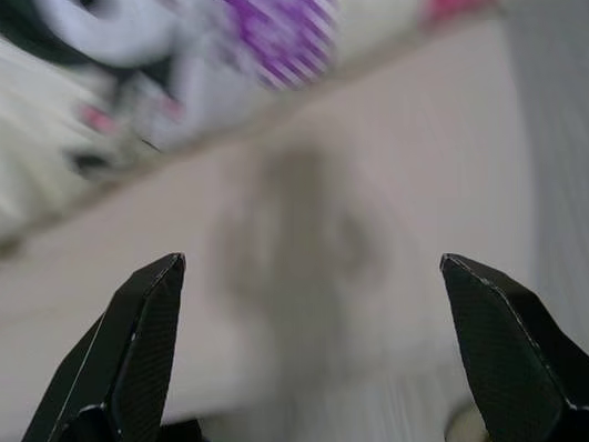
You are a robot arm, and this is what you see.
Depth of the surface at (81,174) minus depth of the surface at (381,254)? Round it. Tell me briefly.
Just about -5cm.
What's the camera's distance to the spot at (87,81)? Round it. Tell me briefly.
Maybe 21cm.
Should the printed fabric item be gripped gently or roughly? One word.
Gently
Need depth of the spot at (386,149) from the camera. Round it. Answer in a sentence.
It's about 33cm away.
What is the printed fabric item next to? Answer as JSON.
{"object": "printed fabric item", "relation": "next to", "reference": "pale flat surface"}
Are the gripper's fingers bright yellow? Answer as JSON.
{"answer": "no", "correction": "the gripper's fingers are black"}
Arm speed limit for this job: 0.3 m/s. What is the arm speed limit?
0.3 m/s
